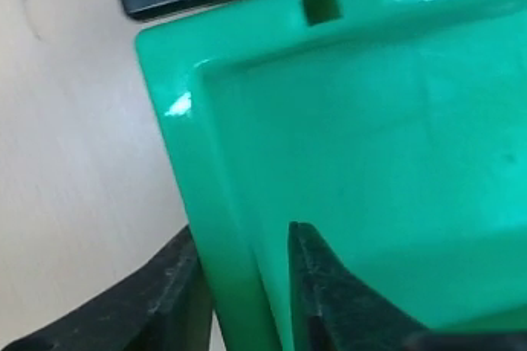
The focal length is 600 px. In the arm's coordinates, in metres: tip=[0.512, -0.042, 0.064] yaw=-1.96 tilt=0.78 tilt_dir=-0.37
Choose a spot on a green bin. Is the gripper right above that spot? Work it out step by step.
Green bin: pixel (225, 173)
Going straight down, the gripper lands at: (251, 230)
Offset right in the image ≈ -0.003 m
Offset up in the image ≈ 0.018 m
Image right, in the arm's axes = (cos(yaw), sin(yaw)) = (cos(-1.96), sin(-1.96)) = (-0.379, -0.925)
Image up, in the arm's axes = (-sin(yaw), cos(yaw)) = (0.925, -0.379)
Move = offset right × image right + offset up × image up = -0.003 × (-0.379, -0.925) + 0.018 × (0.925, -0.379) = (0.018, -0.004) m
Target = tip + move = (0.512, -0.042) + (0.018, -0.004) = (0.530, -0.046) m
Distance to move = √(0.018² + (-0.004)²) = 0.018 m
Lined up (within 0.02 m)? 0.018 < 0.02, so yes
